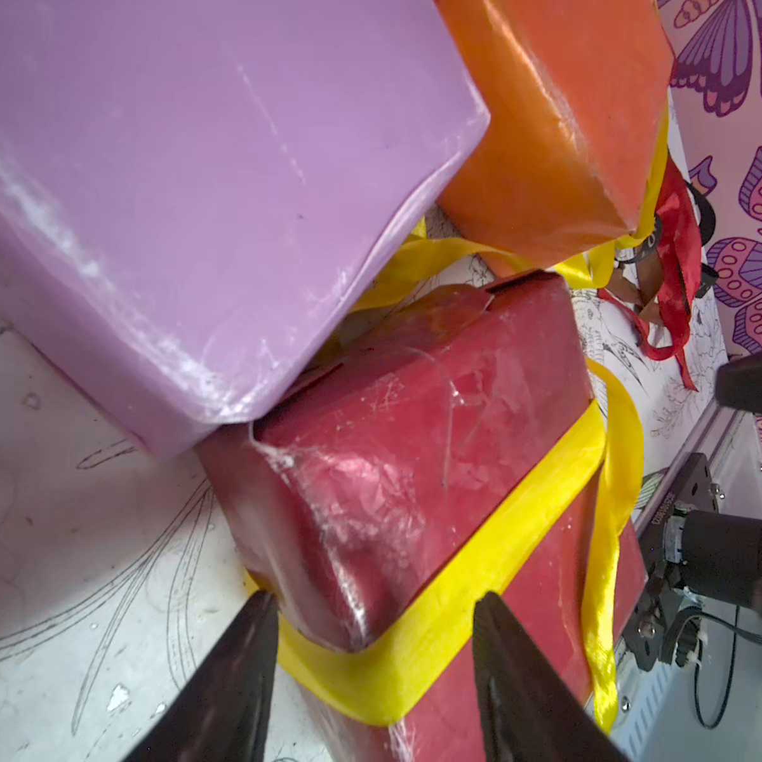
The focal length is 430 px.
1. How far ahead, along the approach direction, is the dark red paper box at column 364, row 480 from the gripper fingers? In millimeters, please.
17 mm forward.
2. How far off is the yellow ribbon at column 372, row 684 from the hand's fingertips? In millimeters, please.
That's about 19 mm.
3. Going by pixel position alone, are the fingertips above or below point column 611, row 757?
The fingertips appear above point column 611, row 757 in the image.
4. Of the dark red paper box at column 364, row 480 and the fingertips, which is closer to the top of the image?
The dark red paper box at column 364, row 480 is nearer the top of the image than the fingertips.
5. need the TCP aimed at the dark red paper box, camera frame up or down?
Head up to aim at the dark red paper box.
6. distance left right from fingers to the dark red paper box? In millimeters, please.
4 mm left to line up with the dark red paper box.
